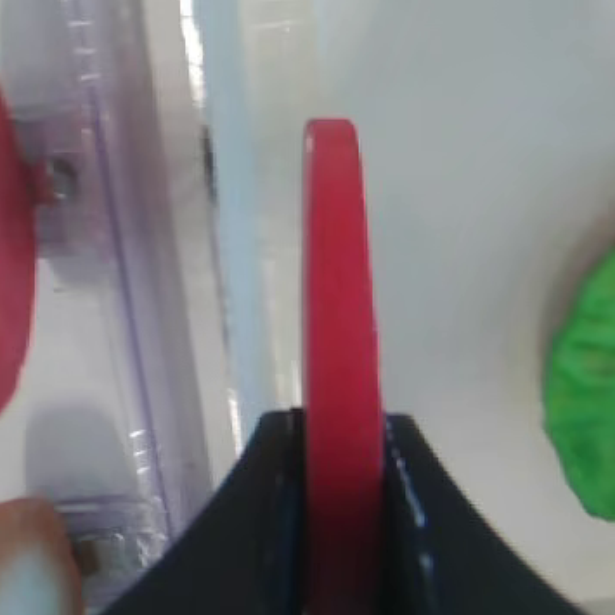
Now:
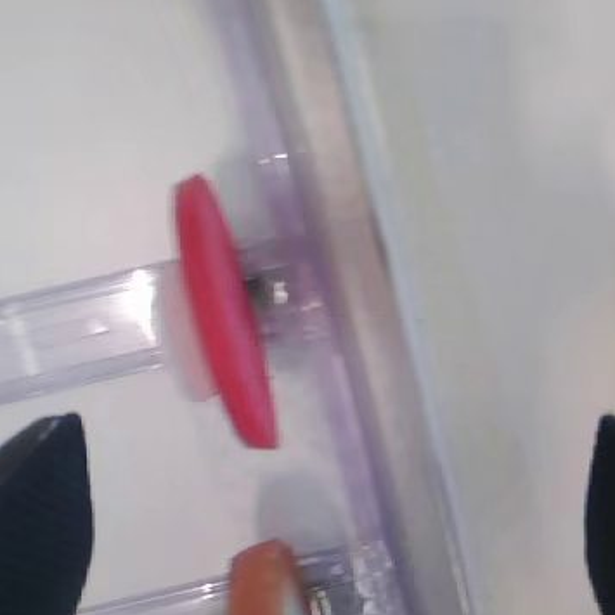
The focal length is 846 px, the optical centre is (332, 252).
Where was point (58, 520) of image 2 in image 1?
on the gripper
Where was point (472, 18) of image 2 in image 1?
out of view
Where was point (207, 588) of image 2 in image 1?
out of view
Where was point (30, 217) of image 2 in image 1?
out of view
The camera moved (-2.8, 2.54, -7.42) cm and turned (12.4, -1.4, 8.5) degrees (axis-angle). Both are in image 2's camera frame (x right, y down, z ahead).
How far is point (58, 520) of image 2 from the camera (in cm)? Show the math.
In image 1: it moves with the camera, so can't triangulate
Depth by eye ≈ 11.6 cm
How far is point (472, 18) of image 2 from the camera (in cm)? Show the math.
In image 1: out of view, so can't triangulate
Depth by eye ≈ 27.2 cm
